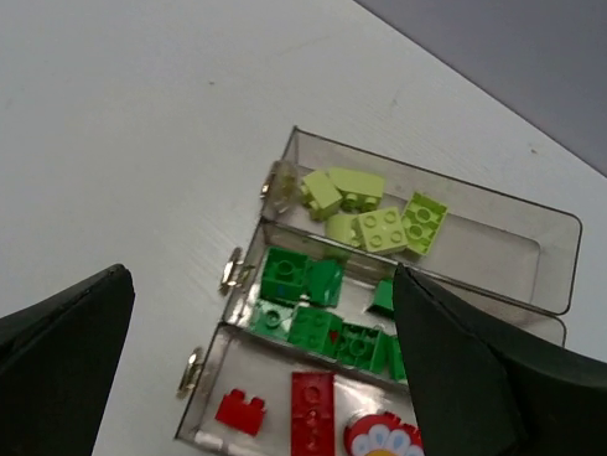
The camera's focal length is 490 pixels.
the spot at pixel (601, 346) range from camera = 395 mm
the spot at pixel (601, 346)–the containers near (493, 259) distance = 105 mm
farther from viewpoint the spot at pixel (77, 221) vs the spot at pixel (458, 327) = The spot at pixel (77, 221)
depth reading for the containers near (493, 259) = 414 mm
3D distance between the spot at pixel (468, 278) and the spot at pixel (364, 57) = 230 mm
the spot at pixel (364, 57) distance from lens = 472 mm
